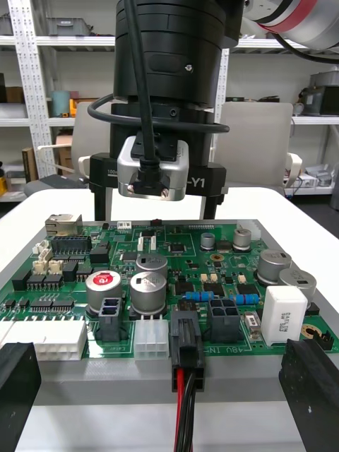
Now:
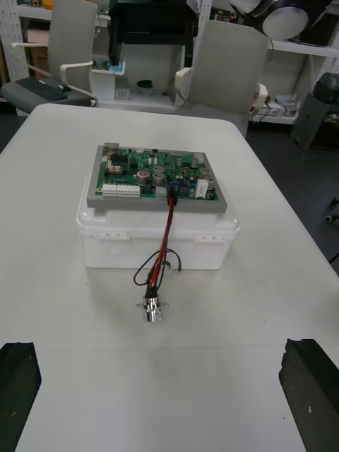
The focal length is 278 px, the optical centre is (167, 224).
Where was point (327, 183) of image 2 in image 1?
out of view
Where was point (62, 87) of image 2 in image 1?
[82, 180]
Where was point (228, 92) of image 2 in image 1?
[256, 166]
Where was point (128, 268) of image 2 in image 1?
out of view
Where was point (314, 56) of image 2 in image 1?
[337, 126]
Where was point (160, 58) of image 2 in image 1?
hidden
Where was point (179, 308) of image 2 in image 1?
out of view
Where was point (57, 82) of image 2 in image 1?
[78, 176]
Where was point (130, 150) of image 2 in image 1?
[106, 225]
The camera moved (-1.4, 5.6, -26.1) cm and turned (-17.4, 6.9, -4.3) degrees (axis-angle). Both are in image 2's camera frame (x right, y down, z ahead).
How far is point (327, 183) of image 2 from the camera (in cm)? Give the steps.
Match in image 1: out of view, so can't triangulate
Depth by eye: about 229.5 cm
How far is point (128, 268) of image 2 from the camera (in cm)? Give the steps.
Match in image 1: out of view, so can't triangulate
Depth by eye: about 47.4 cm
